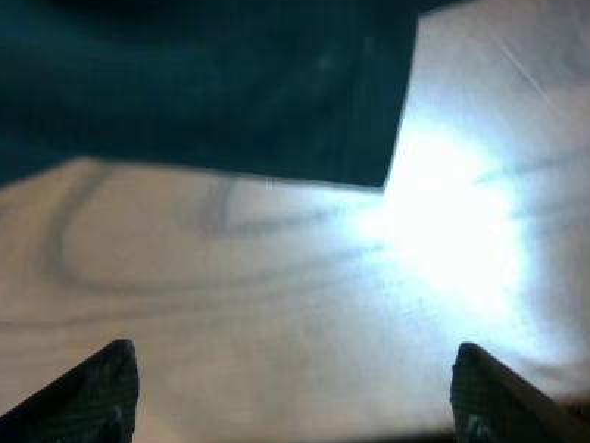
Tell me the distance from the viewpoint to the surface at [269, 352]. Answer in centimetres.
24.4 centimetres
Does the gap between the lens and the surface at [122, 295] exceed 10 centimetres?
yes
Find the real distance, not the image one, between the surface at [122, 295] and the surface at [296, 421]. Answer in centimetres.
11.8 centimetres
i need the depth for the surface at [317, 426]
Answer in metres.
0.268 metres
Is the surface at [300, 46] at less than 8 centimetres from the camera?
no
